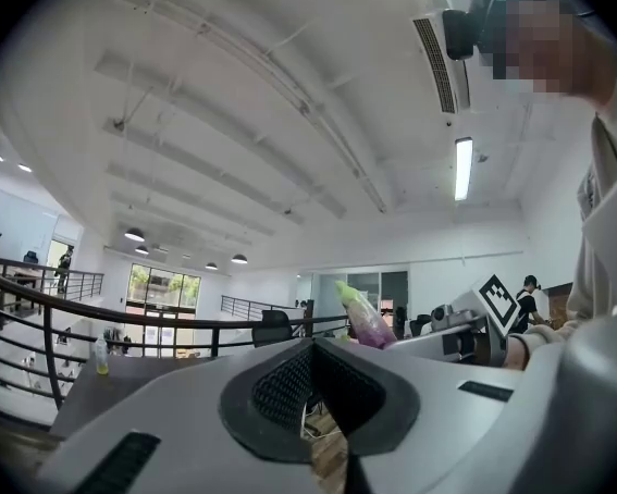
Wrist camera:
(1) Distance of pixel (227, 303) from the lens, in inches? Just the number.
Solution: 294.7
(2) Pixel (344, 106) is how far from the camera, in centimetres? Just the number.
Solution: 173.3
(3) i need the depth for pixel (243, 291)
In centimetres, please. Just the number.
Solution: 710.3
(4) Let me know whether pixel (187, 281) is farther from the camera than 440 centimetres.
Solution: yes
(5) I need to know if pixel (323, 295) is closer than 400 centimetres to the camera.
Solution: no
